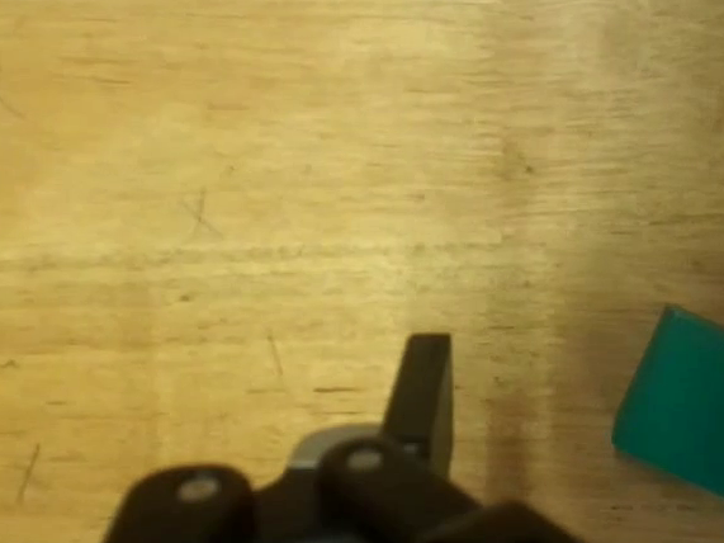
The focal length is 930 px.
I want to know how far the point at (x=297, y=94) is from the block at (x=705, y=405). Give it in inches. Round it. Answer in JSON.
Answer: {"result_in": 5}
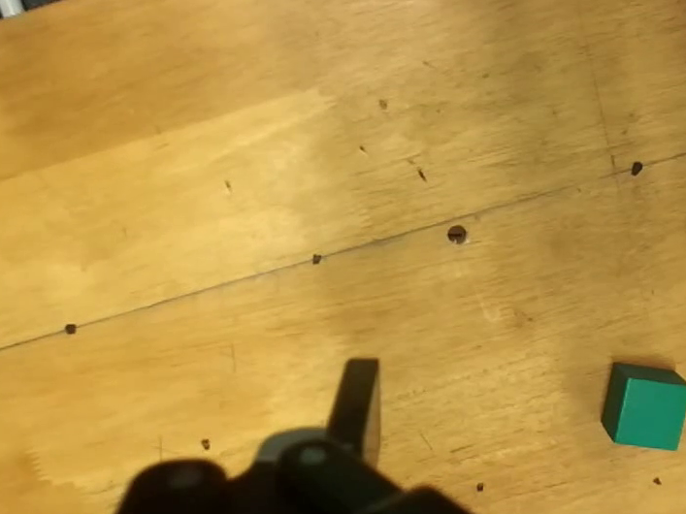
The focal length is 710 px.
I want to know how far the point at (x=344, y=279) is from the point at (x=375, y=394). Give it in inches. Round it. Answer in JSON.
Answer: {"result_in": 8}
